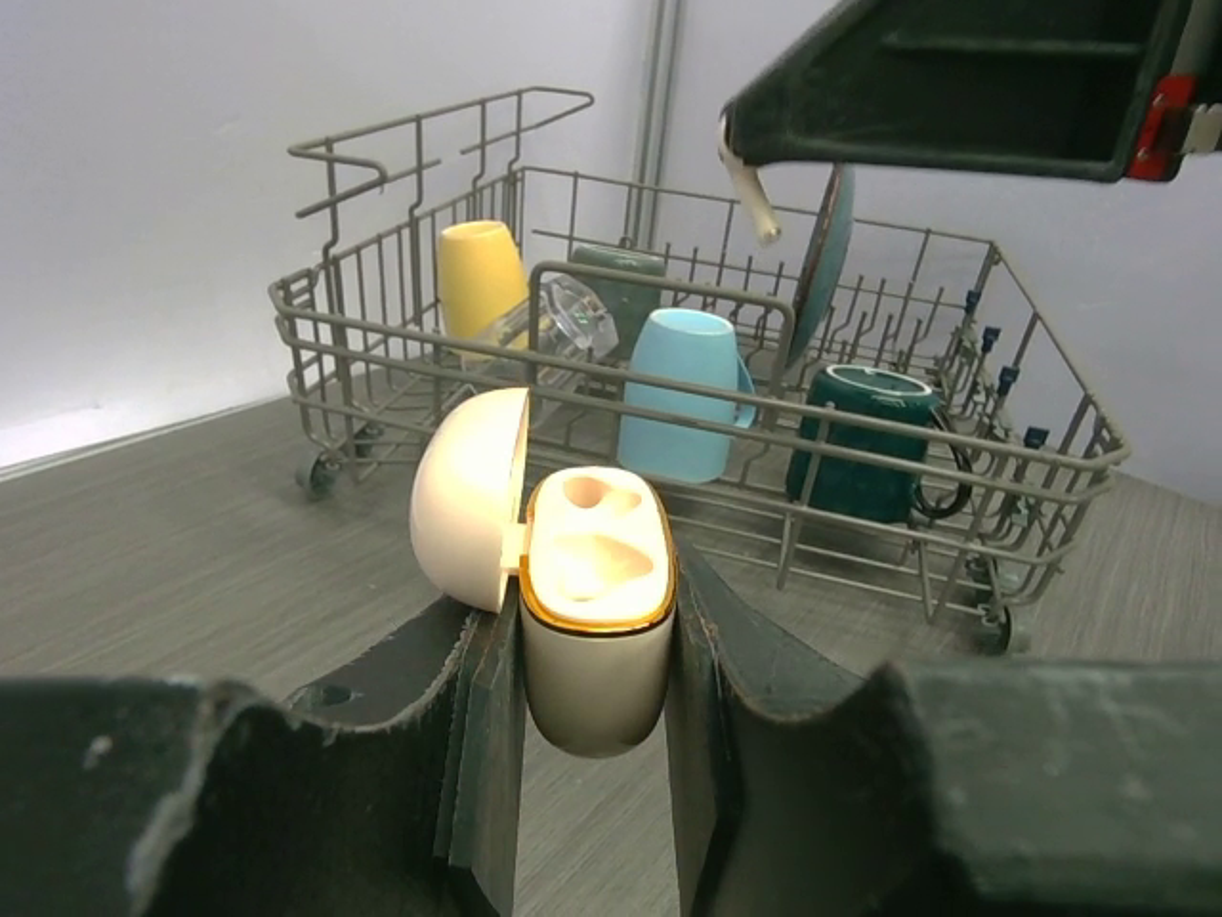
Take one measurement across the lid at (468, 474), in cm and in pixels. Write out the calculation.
Real size ≈ 3.0 cm
Edges: (464, 601), (472, 397)
Size in pixels = sqrt((472 - 464)^2 + (601 - 397)^2) = 204 px
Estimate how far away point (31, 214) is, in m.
0.51
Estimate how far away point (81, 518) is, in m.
0.49
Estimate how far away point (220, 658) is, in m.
0.40
